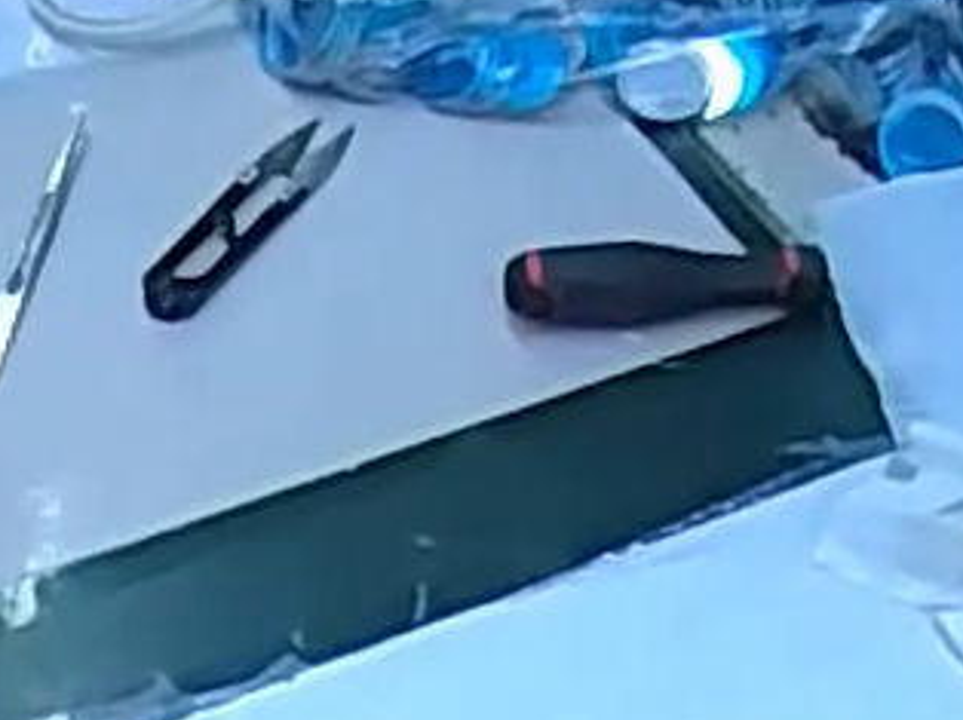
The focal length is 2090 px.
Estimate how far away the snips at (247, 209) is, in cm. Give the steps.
Edges: (348, 124), (153, 320)
Actual size: about 8.5 cm
Apparent size = sqrt((348 - 153)^2 + (320 - 124)^2) = 276 px
Depth = focal length * actual size / apparent size = 2090 * 8.5 / 276 = 64.4 cm
